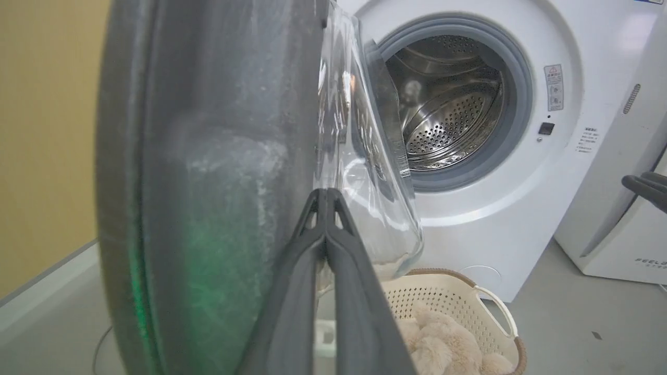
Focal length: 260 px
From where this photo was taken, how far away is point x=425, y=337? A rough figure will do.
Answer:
40 cm
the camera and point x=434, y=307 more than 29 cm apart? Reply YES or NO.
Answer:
YES
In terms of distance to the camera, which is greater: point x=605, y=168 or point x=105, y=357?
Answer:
point x=605, y=168
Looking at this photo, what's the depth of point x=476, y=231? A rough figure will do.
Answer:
56 cm
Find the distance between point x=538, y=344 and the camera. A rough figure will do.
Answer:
57 cm
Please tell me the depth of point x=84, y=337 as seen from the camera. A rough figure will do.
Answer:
55 cm
